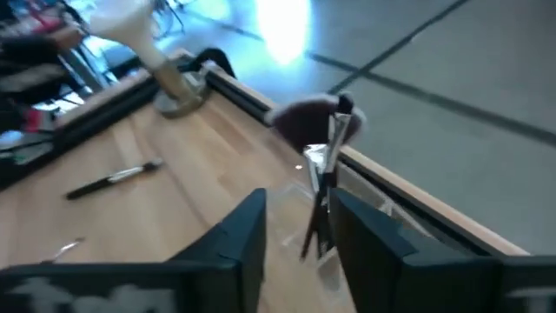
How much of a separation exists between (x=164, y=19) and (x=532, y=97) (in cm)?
356.7

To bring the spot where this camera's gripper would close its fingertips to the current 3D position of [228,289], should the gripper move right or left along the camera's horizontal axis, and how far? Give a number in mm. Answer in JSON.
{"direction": "left", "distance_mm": 19}

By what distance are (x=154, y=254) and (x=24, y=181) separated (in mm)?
338

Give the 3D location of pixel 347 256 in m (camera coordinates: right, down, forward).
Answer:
(0.022, 0.032, 0.087)

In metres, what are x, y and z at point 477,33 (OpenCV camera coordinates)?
(1.308, -0.786, 1.817)

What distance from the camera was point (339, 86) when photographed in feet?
6.028

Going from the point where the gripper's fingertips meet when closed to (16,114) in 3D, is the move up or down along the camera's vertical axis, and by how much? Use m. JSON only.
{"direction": "up", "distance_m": 0.053}

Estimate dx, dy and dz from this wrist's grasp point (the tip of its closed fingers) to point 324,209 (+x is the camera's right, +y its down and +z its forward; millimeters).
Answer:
(22, 18, 82)

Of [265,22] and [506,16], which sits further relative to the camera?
[265,22]

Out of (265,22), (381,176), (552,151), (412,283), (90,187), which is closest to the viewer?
(412,283)

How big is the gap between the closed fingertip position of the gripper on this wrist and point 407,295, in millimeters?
55

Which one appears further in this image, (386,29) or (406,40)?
(386,29)

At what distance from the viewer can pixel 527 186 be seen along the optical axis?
1.083 m

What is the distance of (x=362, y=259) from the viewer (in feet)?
0.253

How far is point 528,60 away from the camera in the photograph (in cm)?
153.1

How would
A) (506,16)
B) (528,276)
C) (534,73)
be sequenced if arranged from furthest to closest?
(506,16) → (534,73) → (528,276)

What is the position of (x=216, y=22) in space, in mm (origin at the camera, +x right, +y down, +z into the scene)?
(-701, -1556, 3313)

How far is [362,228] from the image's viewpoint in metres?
0.076

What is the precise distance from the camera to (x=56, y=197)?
409 mm

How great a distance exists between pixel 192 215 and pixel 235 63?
2.323 meters

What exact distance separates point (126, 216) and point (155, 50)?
0.800 ft

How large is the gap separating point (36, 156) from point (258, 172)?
403 millimetres

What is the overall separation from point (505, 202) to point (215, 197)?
120.9cm

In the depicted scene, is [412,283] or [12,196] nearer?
[412,283]

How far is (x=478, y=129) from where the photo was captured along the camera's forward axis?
1.319 metres

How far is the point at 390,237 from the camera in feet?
0.221

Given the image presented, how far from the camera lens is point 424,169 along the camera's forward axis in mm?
1257
